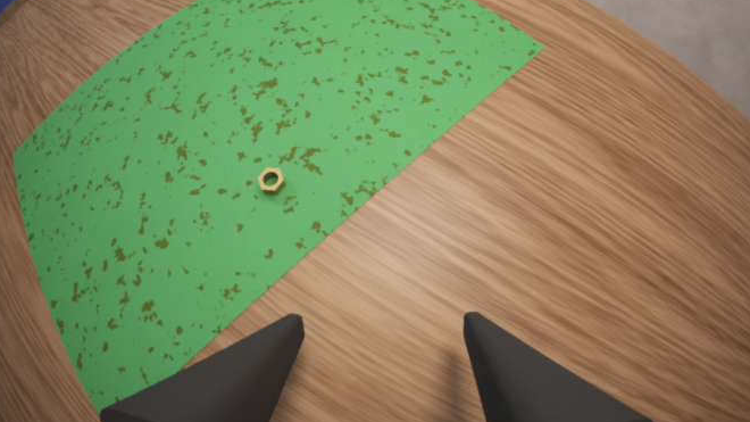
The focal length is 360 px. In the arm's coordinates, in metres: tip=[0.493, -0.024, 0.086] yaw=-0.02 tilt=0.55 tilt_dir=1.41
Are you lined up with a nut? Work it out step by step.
Nut: pixel (268, 175)
Going straight down, the gripper lands at: (381, 330)
Gap right in the image ≈ -0.062 m
Gap up in the image ≈ 0.079 m
Image right, in the arm's axes = (cos(yaw), sin(yaw)) = (cos(-0.02), sin(-0.02)) = (1.000, -0.020)
Image up, in the arm's axes = (-sin(yaw), cos(yaw)) = (0.020, 1.000)
Move = gap right * image right + gap up * image up = -0.062 * (1.000, -0.020) + 0.079 * (0.020, 1.000) = (-0.060, 0.080) m
New position = tip + move = (0.493, -0.024) + (-0.060, 0.080) = (0.433, 0.056) m
Distance to move = sqrt((-0.060)^2 + 0.080^2) = 0.100 m
Lined up (within 0.02 m)? 0.100 >= 0.02, so no
